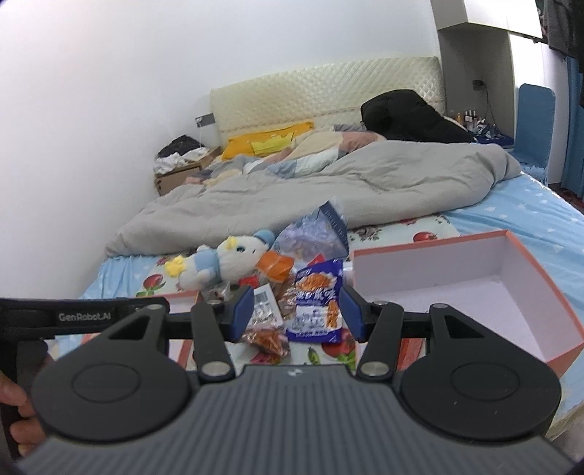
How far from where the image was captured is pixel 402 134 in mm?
1155

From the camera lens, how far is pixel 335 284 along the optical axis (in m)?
0.523

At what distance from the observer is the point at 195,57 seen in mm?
1796

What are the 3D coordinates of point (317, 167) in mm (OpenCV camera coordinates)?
(84, -245, 1115)

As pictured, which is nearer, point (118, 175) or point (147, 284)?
point (147, 284)

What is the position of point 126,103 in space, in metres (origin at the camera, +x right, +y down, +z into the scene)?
(-1.210, -0.866, 1.499)

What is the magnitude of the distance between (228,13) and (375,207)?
199.7cm

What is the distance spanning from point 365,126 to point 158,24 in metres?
1.998

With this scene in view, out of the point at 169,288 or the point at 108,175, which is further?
the point at 108,175

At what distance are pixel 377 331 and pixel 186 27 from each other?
2.489 m

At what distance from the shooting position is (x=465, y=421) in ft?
0.113

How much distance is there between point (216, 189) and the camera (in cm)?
99.4

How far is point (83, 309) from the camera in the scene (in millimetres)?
118

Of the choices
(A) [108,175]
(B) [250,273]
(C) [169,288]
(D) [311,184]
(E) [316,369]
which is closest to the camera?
(E) [316,369]

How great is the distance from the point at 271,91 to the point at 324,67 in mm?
426

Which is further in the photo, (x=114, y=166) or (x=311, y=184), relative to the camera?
(x=114, y=166)

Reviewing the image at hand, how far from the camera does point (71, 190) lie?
1039 millimetres

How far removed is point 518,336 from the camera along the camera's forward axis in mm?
330

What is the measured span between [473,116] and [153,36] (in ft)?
9.160

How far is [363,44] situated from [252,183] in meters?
1.507

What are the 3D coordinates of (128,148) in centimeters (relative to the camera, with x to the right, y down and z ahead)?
(-115.8, -53.1, 154.0)

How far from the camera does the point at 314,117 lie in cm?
188.8

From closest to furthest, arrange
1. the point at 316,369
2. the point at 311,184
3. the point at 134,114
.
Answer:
1. the point at 316,369
2. the point at 311,184
3. the point at 134,114
